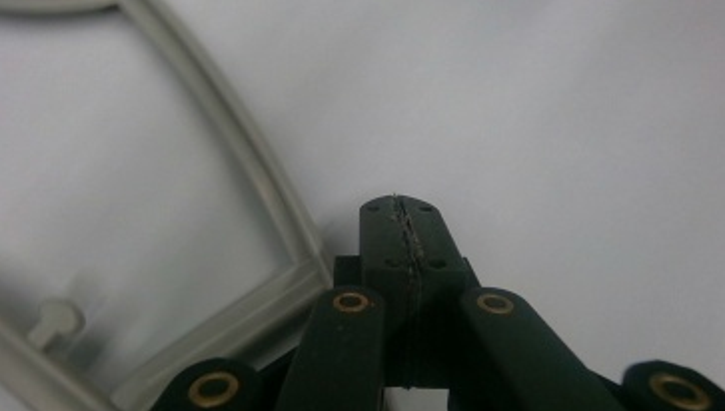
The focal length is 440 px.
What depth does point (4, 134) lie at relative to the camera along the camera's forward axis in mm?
125

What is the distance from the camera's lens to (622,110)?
0.142 meters

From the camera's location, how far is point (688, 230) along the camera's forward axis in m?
0.132

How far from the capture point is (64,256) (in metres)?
0.117

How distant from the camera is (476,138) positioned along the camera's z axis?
0.136 meters

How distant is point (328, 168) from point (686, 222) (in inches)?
4.33

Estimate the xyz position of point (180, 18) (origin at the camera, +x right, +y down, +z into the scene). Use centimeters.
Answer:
(-5.9, -6.1, 14.0)

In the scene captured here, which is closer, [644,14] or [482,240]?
[482,240]

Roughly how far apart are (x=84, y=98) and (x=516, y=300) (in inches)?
5.25

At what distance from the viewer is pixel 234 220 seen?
0.121m

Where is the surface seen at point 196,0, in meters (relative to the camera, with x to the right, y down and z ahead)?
(-0.055, -0.068, 0.143)

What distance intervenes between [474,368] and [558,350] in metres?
0.012

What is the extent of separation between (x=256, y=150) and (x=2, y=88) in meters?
0.080

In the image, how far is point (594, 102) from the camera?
14.2cm

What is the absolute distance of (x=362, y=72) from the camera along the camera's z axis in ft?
0.458

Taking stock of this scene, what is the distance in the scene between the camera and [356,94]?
137mm

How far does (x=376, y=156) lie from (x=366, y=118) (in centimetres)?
1.3

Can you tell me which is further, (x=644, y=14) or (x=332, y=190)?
(x=644, y=14)

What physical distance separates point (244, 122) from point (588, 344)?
0.117m

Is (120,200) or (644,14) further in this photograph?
(644,14)

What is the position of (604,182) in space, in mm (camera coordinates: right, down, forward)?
(75, -7, 134)
